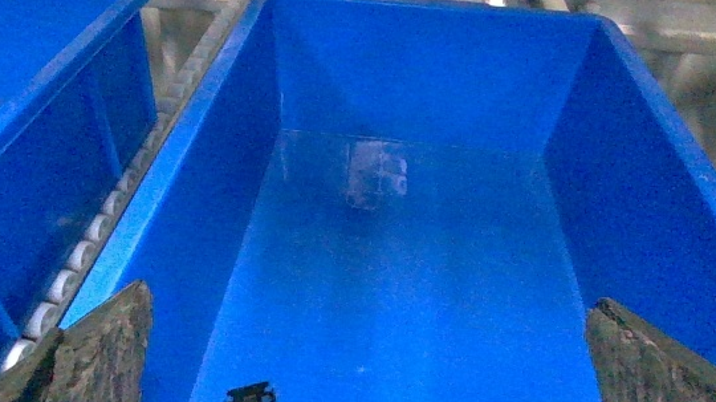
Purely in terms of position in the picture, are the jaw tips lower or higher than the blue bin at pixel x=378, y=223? lower
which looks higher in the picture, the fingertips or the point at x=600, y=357 the fingertips
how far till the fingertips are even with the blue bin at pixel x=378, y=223 around 37.8 cm
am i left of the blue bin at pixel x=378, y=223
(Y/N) Y
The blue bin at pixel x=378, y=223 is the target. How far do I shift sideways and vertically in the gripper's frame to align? right: 5.4 cm / down: 23.6 cm
